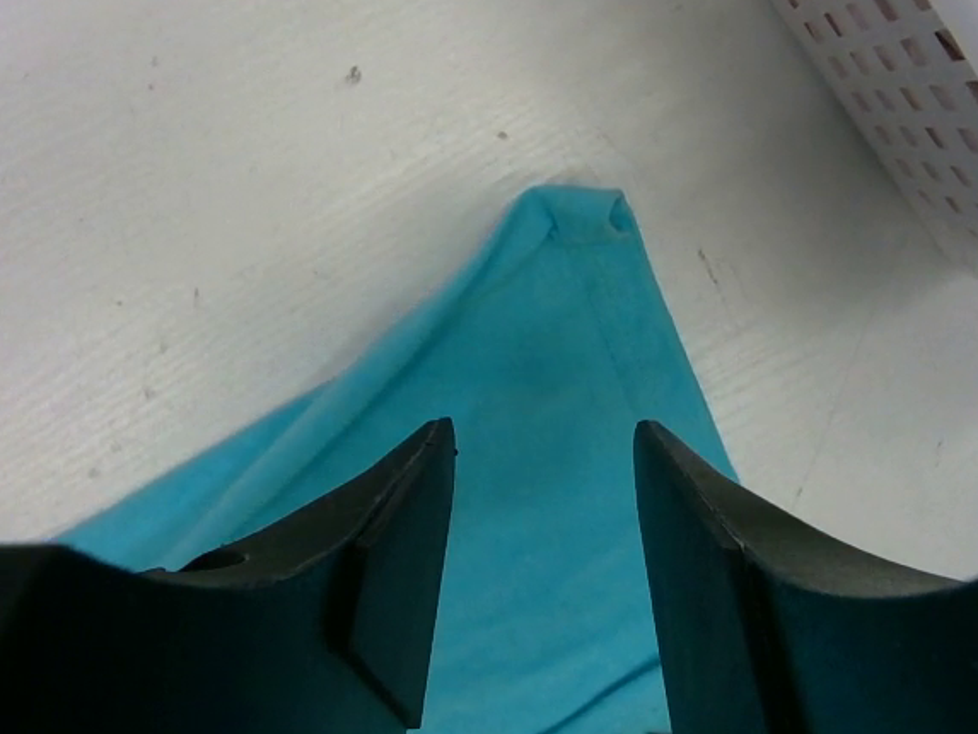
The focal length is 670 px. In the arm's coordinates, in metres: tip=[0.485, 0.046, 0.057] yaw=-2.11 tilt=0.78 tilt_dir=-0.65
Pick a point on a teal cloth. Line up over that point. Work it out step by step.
Teal cloth: at (548, 347)
Spot straight below the gripper: (527, 404)
Offset right in the image: about 0.006 m
Offset up in the image: about 0.017 m
Image right, in the arm's axes = (cos(yaw), sin(yaw)) = (cos(-2.11), sin(-2.11)) = (-0.513, -0.858)
Image up, in the arm's axes = (-sin(yaw), cos(yaw)) = (0.858, -0.513)
Move = offset right * image right + offset up * image up = 0.006 * (-0.513, -0.858) + 0.017 * (0.858, -0.513) = (0.012, -0.014) m
Target = tip + move = (0.485, 0.046) + (0.012, -0.014) = (0.497, 0.032) m
Length of the move = sqrt(0.012^2 + (-0.014)^2) = 0.018 m
Lined up before moving (within 0.02 m)? 0.018 < 0.02, so yes
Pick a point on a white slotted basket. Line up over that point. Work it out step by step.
White slotted basket: at (867, 21)
Spot straight below the gripper: (527, 404)
Offset right in the image: about 0.064 m
Offset up in the image: about 0.087 m
Image right, in the arm's axes = (cos(yaw), sin(yaw)) = (cos(-2.11), sin(-2.11)) = (-0.513, -0.858)
Image up, in the arm's axes = (-sin(yaw), cos(yaw)) = (0.858, -0.513)
Move = offset right * image right + offset up * image up = 0.064 * (-0.513, -0.858) + 0.087 * (0.858, -0.513) = (0.042, -0.100) m
Target = tip + move = (0.485, 0.046) + (0.042, -0.100) = (0.527, -0.054) m
Length of the move = sqrt(0.042^2 + (-0.100)^2) = 0.108 m
Lined up before moving (within 0.02 m)? 0.108 >= 0.02, so no
